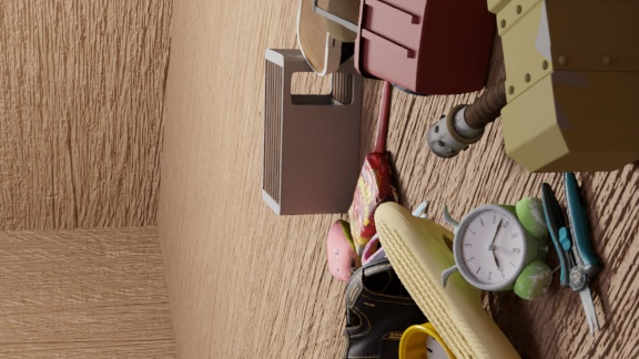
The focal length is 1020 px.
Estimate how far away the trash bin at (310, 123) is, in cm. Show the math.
Opposite edges: (297, 49), (293, 214)
Real size ≈ 24.3 cm
Apparent size = √((297 − 293)² + (214 − 49)²) = 165 px
Distance from the camera = focal length × real size ÷ apparent size = 1020 × 24.3 ÷ 165 = 150.2 cm
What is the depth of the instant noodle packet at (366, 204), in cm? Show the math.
Opposite edges: (385, 151), (358, 253)
Real size ≈ 14.2 cm
Apparent size = √((385 − 358)² + (253 − 151)²) = 106 px
Distance from the camera = focal length × real size ÷ apparent size = 1020 × 14.2 ÷ 106 = 136.6 cm
